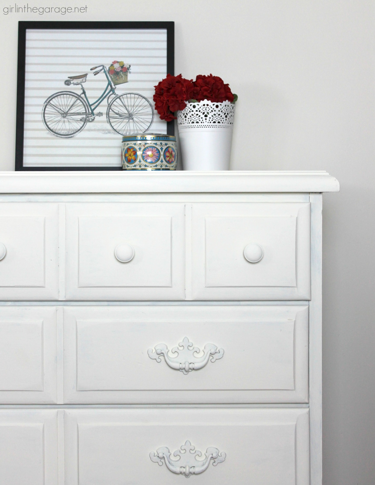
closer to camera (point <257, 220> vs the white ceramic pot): point <257, 220>
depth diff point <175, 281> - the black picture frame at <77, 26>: -0.31m
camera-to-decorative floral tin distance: 1.30m
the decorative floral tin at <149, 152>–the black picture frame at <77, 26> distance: 0.39m
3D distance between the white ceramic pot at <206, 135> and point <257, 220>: 0.28m
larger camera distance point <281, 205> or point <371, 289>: point <371, 289>
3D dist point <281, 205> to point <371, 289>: 0.47m
